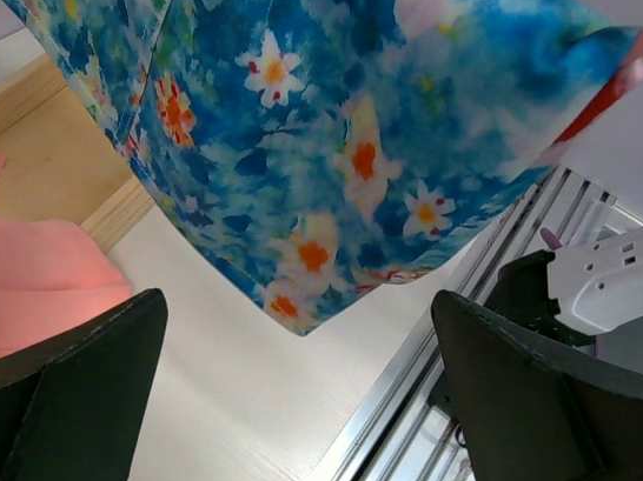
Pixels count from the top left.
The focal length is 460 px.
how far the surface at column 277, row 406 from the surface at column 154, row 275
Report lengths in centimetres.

19.4 cm

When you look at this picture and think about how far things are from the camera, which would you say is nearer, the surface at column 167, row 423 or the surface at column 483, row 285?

the surface at column 167, row 423

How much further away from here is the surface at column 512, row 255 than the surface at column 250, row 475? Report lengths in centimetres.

16.5 cm

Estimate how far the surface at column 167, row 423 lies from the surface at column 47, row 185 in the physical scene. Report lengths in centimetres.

31.8 cm

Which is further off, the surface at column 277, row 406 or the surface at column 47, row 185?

the surface at column 47, row 185

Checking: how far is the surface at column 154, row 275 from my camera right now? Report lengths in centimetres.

50.0 cm

